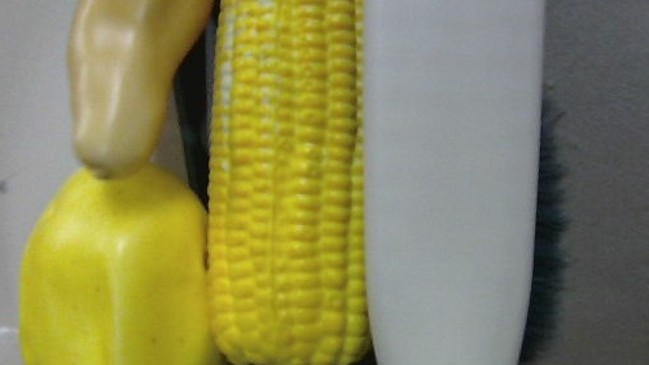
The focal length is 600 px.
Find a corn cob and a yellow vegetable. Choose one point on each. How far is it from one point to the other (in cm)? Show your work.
Corn cob: at (284, 183), depth ≈ 15.6 cm
Yellow vegetable: at (123, 361), depth ≈ 16.2 cm
Gap in the image plane ≈ 6.5 cm
Depth gap = 16.2 - 15.6 = 0.6 cm
Distance = sqrt(gap in the image plane^2 + depth gap^2) = sqrt(6.5^2 + 0.6^2) = 6.5 cm
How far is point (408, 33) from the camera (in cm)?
11.1
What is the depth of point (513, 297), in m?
0.117
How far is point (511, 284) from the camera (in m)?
0.117
